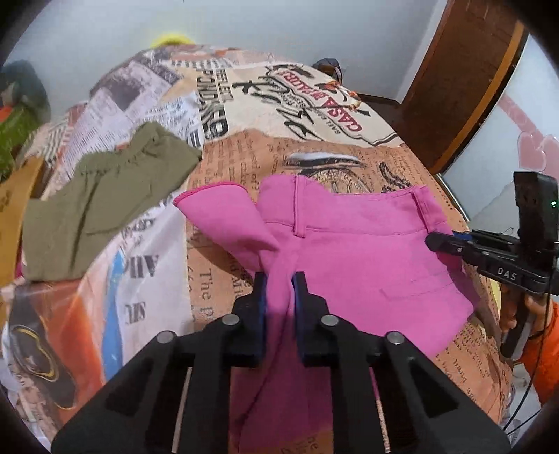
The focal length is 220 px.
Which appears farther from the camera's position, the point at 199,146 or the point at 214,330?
the point at 199,146

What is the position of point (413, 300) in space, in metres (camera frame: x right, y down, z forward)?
(0.107, 0.060, 0.142)

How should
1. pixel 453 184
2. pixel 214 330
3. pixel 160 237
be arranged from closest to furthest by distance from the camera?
1. pixel 214 330
2. pixel 160 237
3. pixel 453 184

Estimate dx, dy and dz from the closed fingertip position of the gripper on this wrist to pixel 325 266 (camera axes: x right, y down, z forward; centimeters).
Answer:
(3.1, -0.6, 1.3)

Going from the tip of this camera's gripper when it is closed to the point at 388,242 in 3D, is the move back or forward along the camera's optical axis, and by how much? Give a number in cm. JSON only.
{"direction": "forward", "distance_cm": 4.2}

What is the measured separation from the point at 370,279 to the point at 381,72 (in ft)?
7.046

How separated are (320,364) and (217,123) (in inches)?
10.76

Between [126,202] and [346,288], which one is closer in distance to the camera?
[346,288]

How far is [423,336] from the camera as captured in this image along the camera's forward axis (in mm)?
119

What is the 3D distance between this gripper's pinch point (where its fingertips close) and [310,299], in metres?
0.040

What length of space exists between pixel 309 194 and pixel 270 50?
143.5 cm

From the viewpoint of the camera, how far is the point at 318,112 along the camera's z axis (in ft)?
1.148

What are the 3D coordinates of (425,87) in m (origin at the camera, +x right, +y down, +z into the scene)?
(1.402, -1.345, 1.405)

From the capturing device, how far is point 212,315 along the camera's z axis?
5.05 inches

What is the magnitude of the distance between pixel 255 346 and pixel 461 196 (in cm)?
152.6

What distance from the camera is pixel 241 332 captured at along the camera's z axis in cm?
7.3

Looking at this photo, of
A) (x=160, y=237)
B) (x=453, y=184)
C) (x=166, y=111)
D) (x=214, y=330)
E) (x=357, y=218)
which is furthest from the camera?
(x=453, y=184)

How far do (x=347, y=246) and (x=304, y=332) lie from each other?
9.7 cm

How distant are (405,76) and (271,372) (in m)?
2.523

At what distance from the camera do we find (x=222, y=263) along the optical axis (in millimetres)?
154

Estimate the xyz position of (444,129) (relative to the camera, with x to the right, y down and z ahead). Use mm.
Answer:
(1518, -893, 1416)

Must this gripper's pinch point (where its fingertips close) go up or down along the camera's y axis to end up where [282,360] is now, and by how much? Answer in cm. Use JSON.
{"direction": "down", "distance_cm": 3.5}

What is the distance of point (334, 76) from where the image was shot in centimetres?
119.0

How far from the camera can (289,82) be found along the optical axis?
40.4 centimetres

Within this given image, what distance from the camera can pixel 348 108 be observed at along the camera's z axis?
376 millimetres

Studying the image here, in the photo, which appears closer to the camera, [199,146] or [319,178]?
[319,178]

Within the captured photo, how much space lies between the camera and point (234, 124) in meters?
0.245
